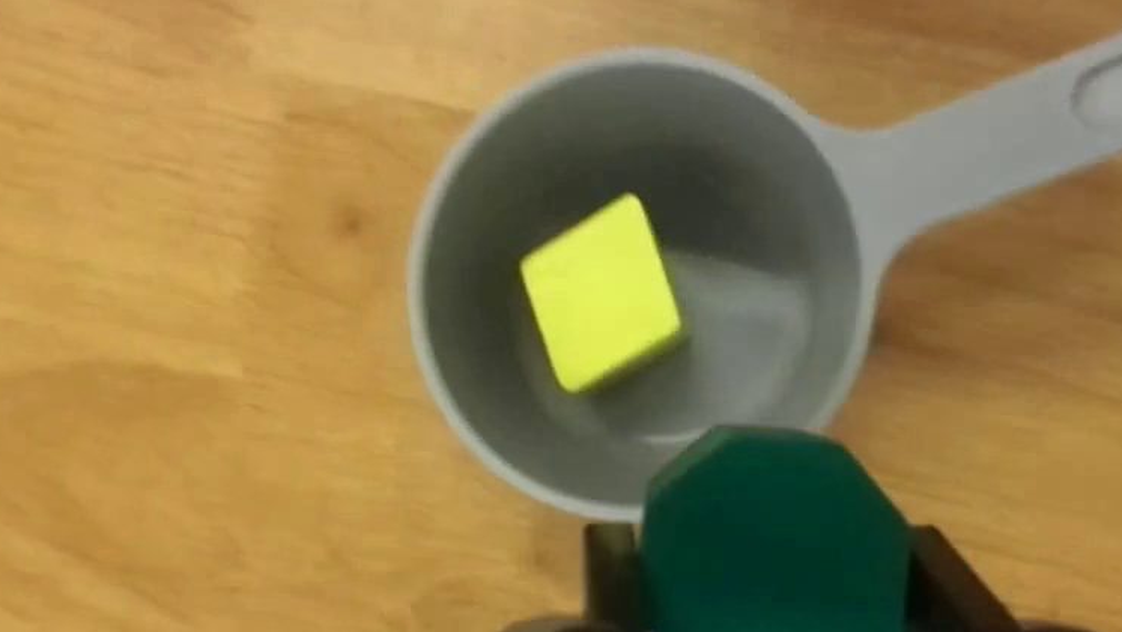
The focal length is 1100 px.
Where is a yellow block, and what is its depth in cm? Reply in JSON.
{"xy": [599, 294], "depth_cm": 22.5}
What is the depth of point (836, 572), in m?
0.154
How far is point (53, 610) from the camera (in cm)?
29.6
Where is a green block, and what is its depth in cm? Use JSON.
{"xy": [775, 572], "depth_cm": 15.5}
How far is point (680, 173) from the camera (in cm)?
24.2
